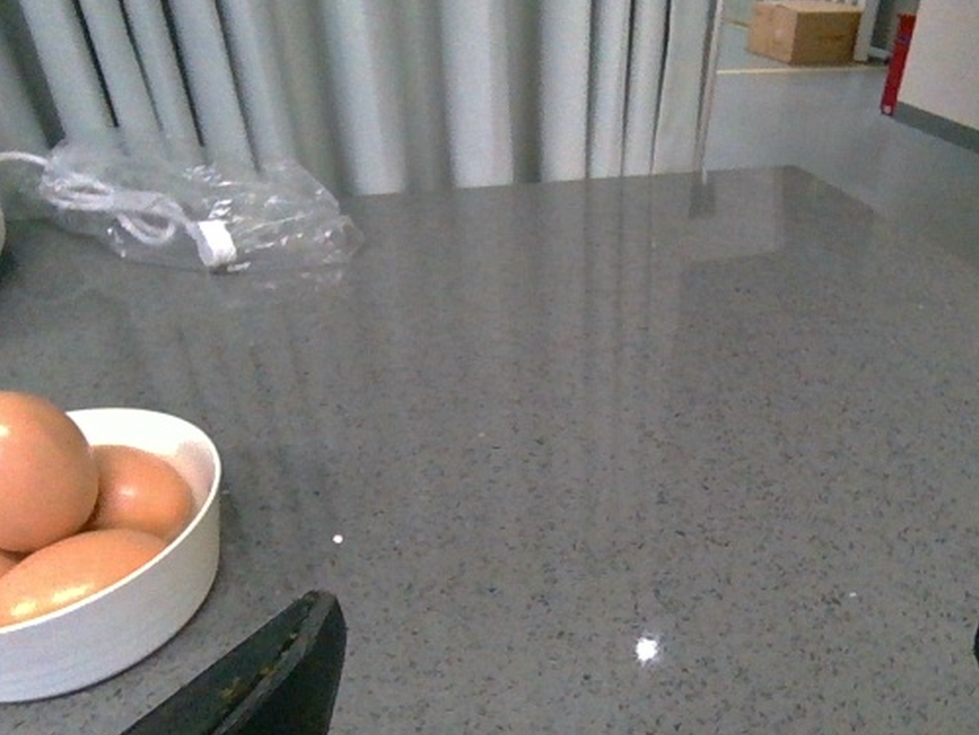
Input: gripper needs to back off from the white bowl at (77, 645) — up or down in the frame?
A: up B: down
Output: A: up
Input: In the camera view, which horizontal direction from the gripper is the white bowl at (77, 645) in?
A: left B: right
Output: A: left
Input: In which horizontal direction in the image should the gripper be moved to line up with the egg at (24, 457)?
A: right B: left
Output: B: left
